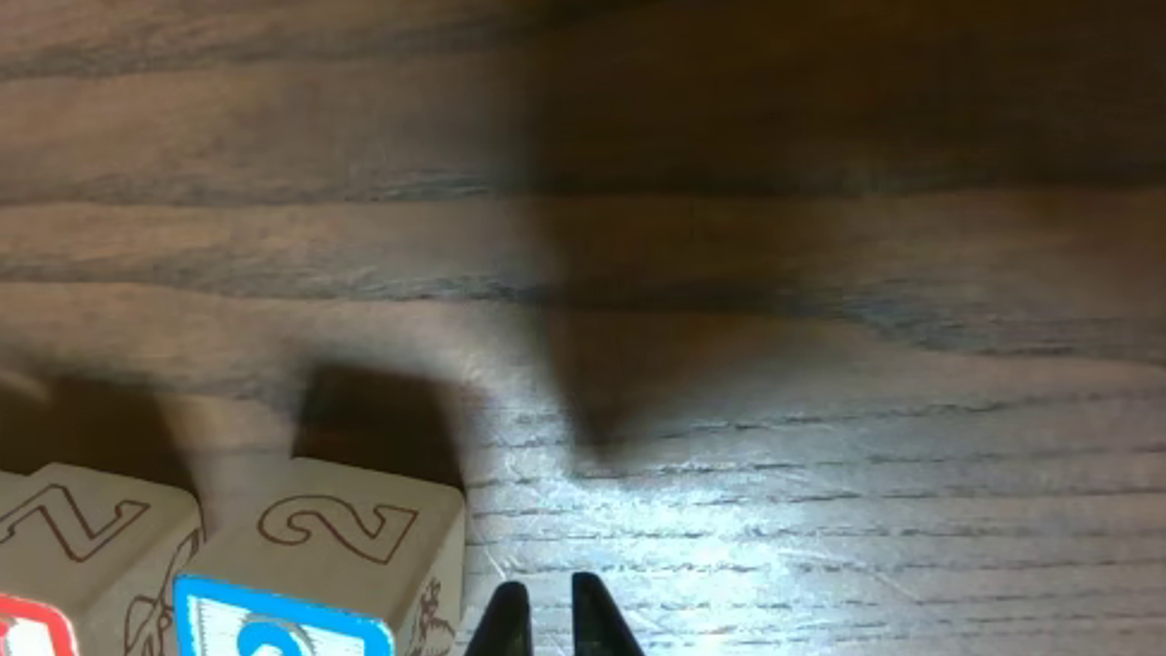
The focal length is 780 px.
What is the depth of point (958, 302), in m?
0.092
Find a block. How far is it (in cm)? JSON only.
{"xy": [322, 592], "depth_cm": 9.4}
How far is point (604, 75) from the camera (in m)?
0.091
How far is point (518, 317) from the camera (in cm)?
10.5
